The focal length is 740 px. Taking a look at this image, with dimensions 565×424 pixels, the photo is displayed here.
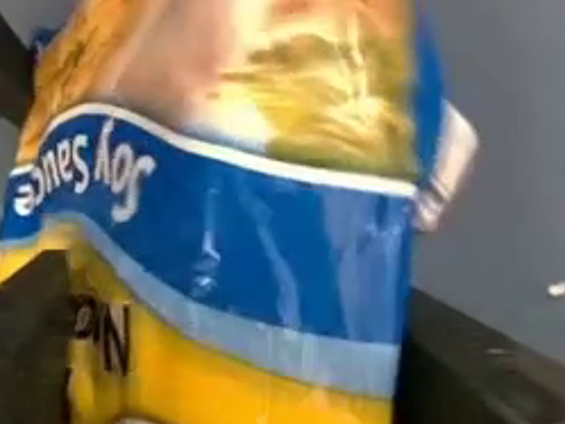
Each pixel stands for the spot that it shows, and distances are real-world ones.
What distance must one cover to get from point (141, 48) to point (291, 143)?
0.024 m

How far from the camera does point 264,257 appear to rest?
0.078 metres

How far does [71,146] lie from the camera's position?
9.5cm

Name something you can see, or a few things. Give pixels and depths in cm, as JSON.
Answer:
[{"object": "packet", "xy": [264, 148], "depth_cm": 7.9}]

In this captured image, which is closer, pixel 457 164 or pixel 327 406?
pixel 327 406

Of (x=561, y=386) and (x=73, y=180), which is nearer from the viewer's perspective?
(x=561, y=386)

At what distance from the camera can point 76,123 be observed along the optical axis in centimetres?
9.6

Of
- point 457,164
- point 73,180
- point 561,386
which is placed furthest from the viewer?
point 457,164

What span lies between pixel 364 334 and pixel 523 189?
6.3 cm

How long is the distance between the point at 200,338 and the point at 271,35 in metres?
0.034

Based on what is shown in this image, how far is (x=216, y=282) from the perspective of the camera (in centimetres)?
7.8

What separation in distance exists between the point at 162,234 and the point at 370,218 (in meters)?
0.022

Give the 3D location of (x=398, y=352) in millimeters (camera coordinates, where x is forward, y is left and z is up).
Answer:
(81, -11, -14)

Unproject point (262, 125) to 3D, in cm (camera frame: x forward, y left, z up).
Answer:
(7.9, 0.2, 0.9)

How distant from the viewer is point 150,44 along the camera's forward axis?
0.088 metres

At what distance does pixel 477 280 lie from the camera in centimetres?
13.2

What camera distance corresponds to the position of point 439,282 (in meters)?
0.134

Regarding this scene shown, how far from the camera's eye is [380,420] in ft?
0.263
